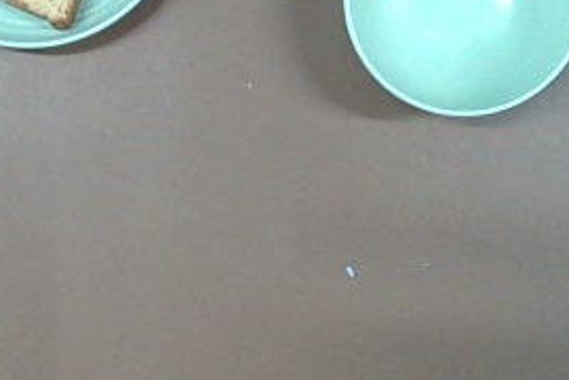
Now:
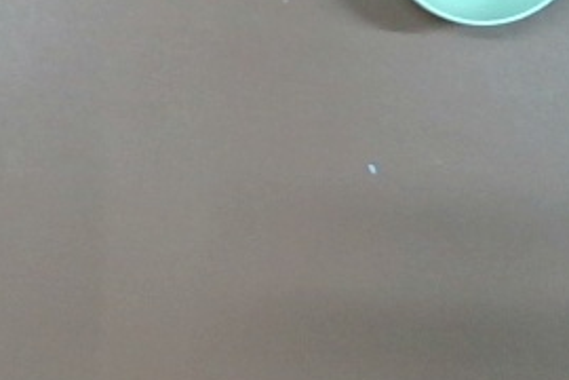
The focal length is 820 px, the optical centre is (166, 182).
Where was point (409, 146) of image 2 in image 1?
[391, 246]
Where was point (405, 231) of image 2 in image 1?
[388, 340]
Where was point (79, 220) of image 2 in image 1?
[27, 324]
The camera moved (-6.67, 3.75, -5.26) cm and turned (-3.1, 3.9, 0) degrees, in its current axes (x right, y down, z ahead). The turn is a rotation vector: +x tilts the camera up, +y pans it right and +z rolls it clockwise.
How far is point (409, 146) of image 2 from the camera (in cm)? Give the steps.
Match in image 1: (391, 246)
Lens distortion: small
Without the rotation = (391, 246) rotated by (3.1, -3.9, 0) degrees = (331, 201)
Parallax in x = 331 − 409 = -78 px
Pixels from centre = 331 − 166 = 165 px
Depth = (focal length × move right − pixels from centre × move ahead) / parallax = (820 × (-6.67) − 165 × (-5.26)) / (-78) = (-5469.4 − (-867.9)) / (-78) = -4601.5 / (-78) = 59.0 cm
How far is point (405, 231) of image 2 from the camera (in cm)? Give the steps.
Match in image 1: (388, 340)
Lens distortion: small
Without the rotation = (388, 340) rotated by (3.1, -3.9, 0) degrees = (327, 292)
Parallax in x = 327 − 405 = -78 px
Pixels from centre = 327 − 166 = 161 px
Depth = (focal length × move right − pixels from centre × move ahead) / parallax = (820 × (-6.67) − 161 × (-5.26)) / (-78) = (-5469.4 − (-846.86)) / (-78) = -4622.54 / (-78) = 59.3 cm
